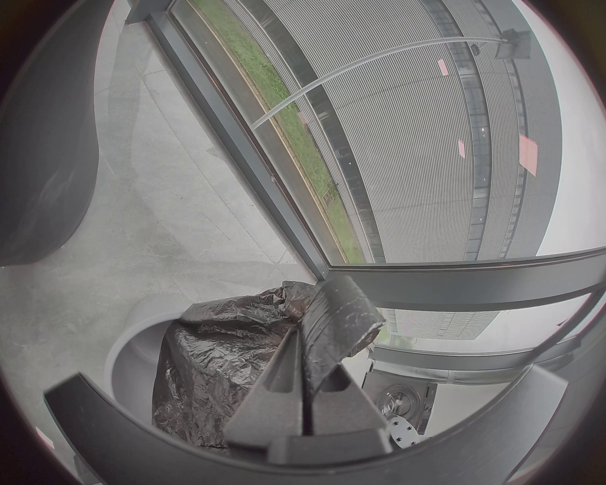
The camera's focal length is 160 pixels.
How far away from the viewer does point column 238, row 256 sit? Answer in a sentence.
The range from the camera to point column 238, row 256 is 468 mm.

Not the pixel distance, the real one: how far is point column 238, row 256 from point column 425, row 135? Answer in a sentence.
Point column 238, row 256 and point column 425, row 135 are 610 mm apart.

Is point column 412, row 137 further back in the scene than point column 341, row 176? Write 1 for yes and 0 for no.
0

